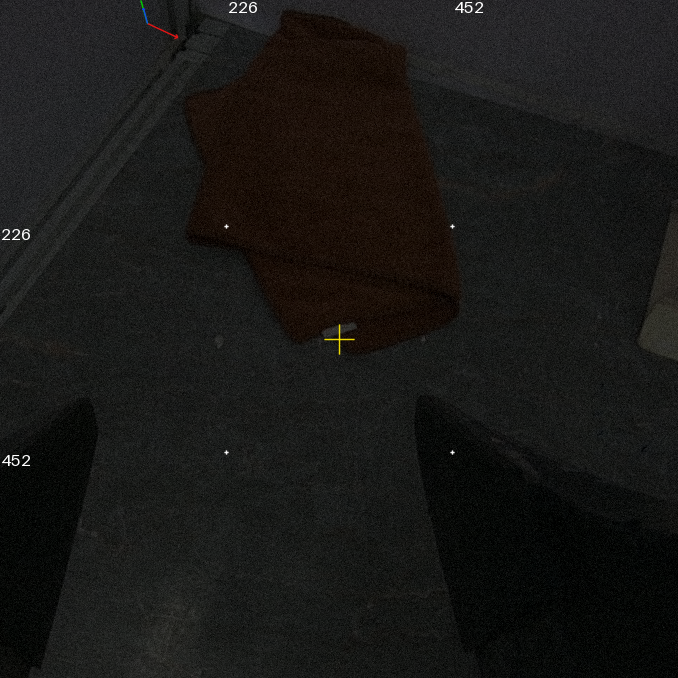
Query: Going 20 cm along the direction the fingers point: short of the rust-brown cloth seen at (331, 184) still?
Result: yes
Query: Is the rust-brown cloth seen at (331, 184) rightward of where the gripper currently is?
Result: yes
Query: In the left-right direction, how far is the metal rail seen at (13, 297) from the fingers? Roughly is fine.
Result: left: 18 cm
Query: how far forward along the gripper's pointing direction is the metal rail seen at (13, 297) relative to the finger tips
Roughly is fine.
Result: 21 cm
